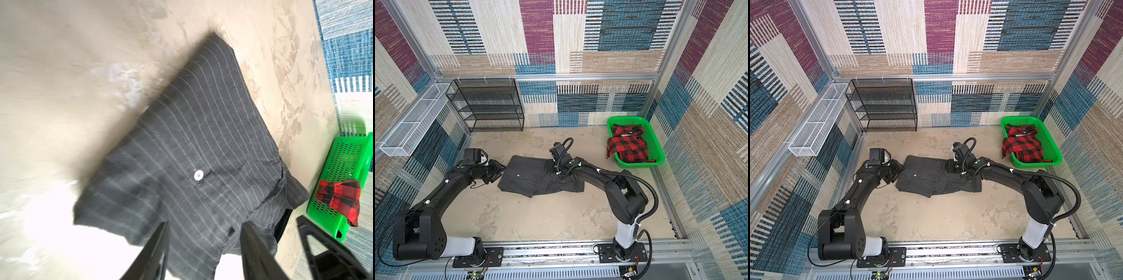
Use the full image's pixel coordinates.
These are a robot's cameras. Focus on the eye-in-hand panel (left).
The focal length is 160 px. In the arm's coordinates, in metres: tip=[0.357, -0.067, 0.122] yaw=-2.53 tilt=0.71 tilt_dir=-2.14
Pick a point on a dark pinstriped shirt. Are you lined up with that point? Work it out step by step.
Dark pinstriped shirt: at (195, 149)
Spot straight below the gripper: (150, 179)
Offset right in the picture ≈ 0.050 m
Offset up in the picture ≈ 0.021 m
Picture right, in the arm's axes = (cos(yaw), sin(yaw)) = (cos(-2.53), sin(-2.53)) = (-0.819, -0.574)
Picture up, in the arm's axes = (-sin(yaw), cos(yaw)) = (0.574, -0.819)
Move = offset right * picture right + offset up * picture up = 0.050 * (-0.819, -0.574) + 0.021 * (0.574, -0.819) = (-0.029, -0.046) m
Goal = tip + move = (0.357, -0.067) + (-0.029, -0.046) = (0.328, -0.113) m
Distance to move = sqrt((-0.029)^2 + (-0.046)^2) = 0.054 m
Lined up (within 0.02 m)? 0.054 >= 0.02, so no
